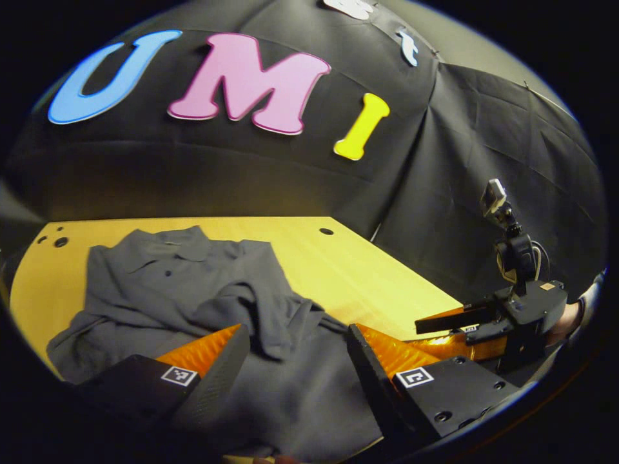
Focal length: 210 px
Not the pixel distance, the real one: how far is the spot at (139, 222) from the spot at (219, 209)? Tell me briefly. Around 9.9 inches.
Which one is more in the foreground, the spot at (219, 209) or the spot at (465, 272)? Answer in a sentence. The spot at (219, 209) sits closer.
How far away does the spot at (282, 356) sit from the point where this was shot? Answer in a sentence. That's 9.0 inches.
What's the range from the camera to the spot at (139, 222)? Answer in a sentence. Its depth is about 17.6 inches.
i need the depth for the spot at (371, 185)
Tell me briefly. Estimated at 34.0 inches.
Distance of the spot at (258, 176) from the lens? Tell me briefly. Maybe 22.5 inches.
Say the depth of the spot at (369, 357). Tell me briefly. 3.4 inches.
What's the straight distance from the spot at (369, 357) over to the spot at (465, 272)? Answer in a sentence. It comes to 39.7 inches.
